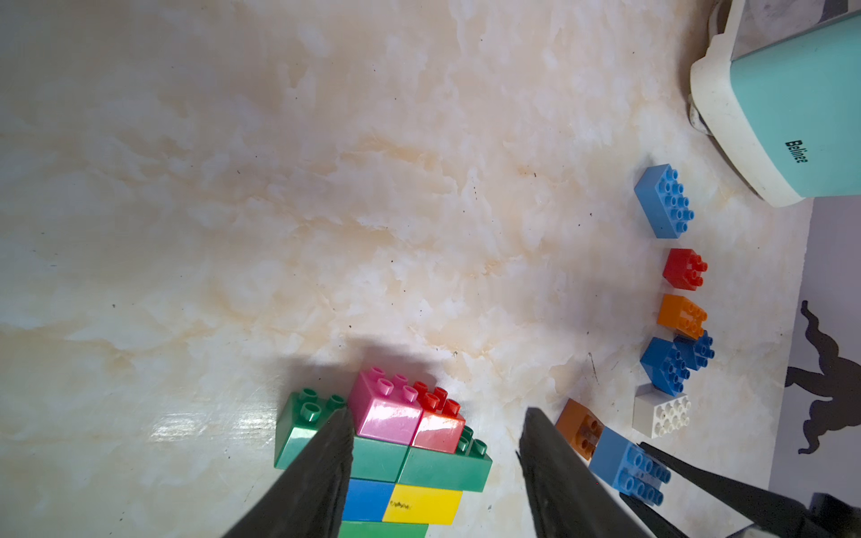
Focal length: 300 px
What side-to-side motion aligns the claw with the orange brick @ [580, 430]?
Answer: About 12.2 cm to the right, I think.
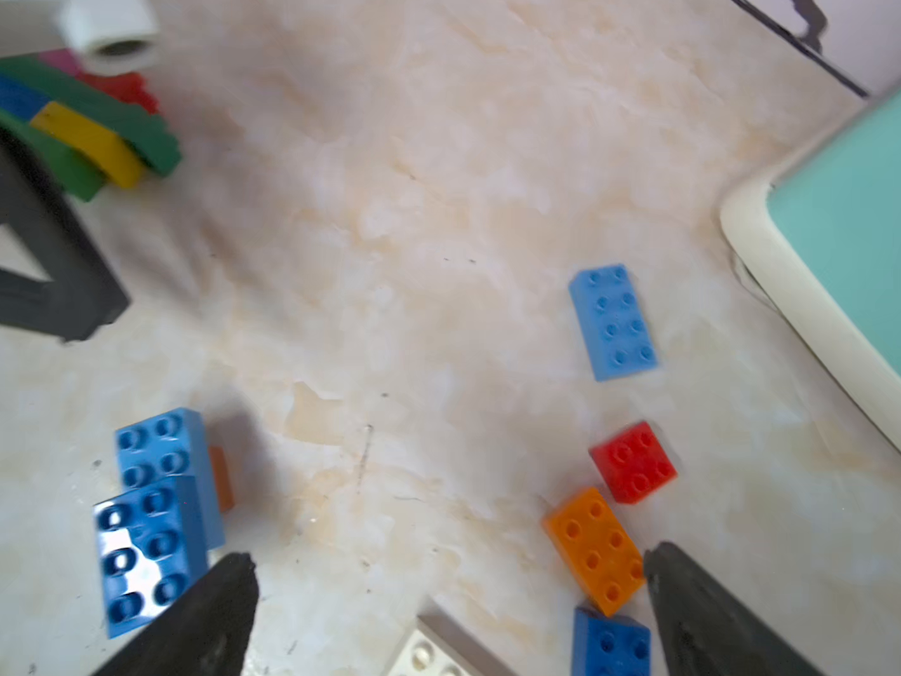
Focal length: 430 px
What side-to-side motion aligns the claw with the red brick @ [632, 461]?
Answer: About 9.9 cm to the right, I think.
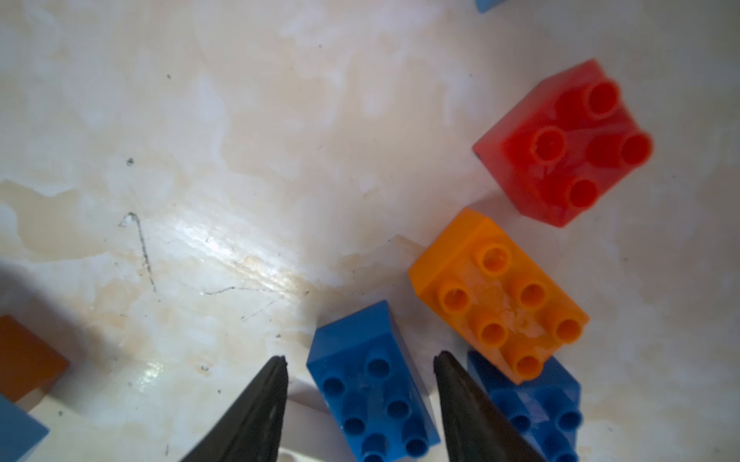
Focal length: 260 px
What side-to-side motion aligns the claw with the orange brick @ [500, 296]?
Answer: About 4.3 cm to the right, I think.
